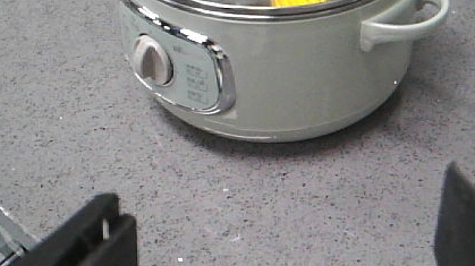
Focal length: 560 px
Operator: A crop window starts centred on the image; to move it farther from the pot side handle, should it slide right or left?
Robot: left
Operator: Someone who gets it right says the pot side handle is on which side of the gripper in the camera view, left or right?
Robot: right
